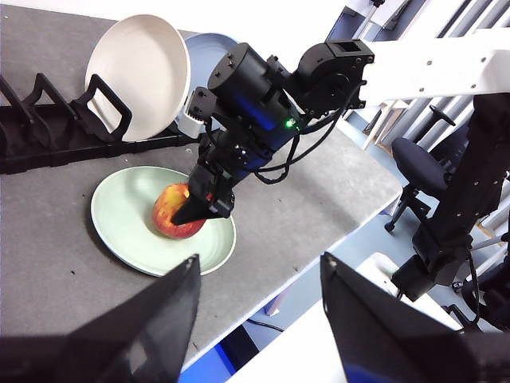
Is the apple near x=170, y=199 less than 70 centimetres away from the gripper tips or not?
Yep
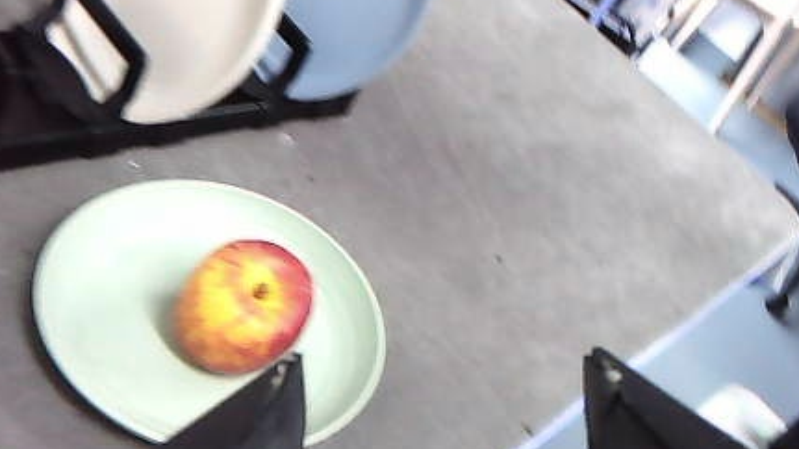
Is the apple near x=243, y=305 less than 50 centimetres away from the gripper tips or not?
Yep
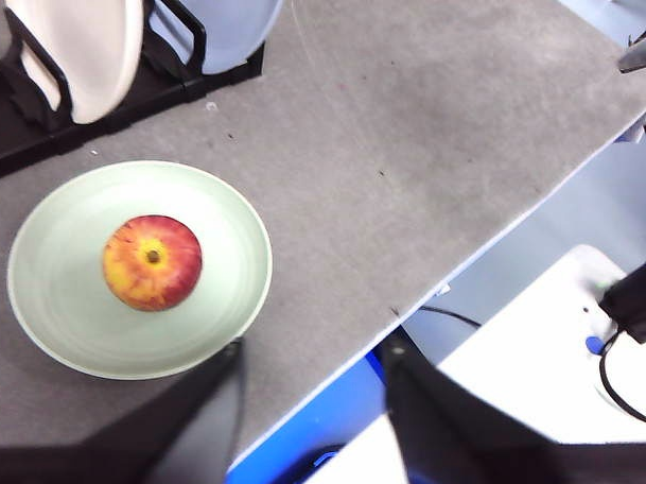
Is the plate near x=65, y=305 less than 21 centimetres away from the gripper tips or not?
Nope
